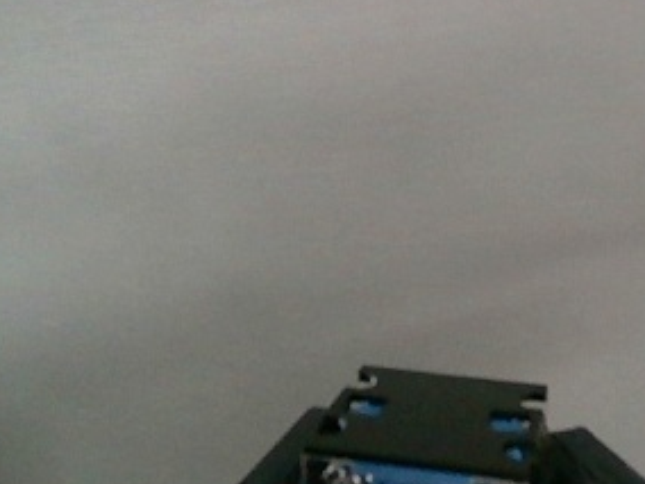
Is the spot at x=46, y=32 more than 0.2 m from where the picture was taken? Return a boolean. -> true
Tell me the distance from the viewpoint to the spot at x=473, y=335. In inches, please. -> 12.6 in
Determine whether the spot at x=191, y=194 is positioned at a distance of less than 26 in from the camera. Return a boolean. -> true
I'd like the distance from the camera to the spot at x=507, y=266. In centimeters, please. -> 30.5 cm
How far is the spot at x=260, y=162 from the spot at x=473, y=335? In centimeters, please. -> 9.8 cm
